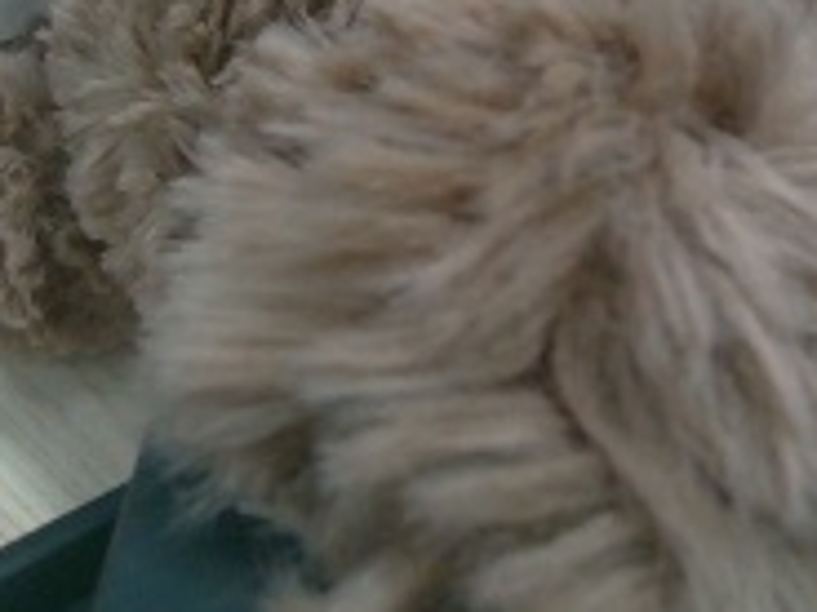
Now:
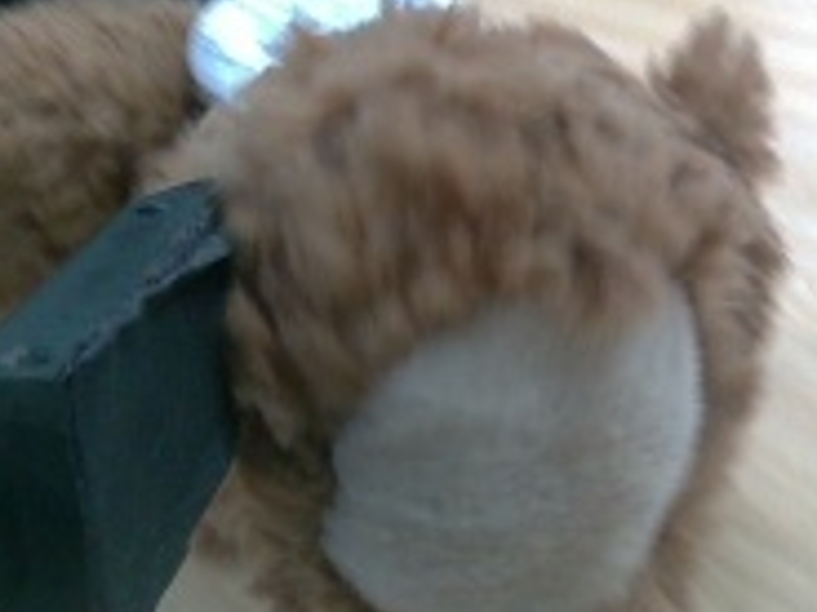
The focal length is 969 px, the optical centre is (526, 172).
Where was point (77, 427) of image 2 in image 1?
on the gripper
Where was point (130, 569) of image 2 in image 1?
on the gripper
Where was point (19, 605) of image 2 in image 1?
on the gripper
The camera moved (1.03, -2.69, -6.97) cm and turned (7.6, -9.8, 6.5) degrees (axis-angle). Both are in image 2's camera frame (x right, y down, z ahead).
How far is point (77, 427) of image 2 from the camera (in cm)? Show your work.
In image 1: it moves with the camera, so can't triangulate
Depth by eye ≈ 6.7 cm
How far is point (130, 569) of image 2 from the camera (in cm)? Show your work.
In image 1: it moves with the camera, so can't triangulate
Depth by eye ≈ 7.4 cm
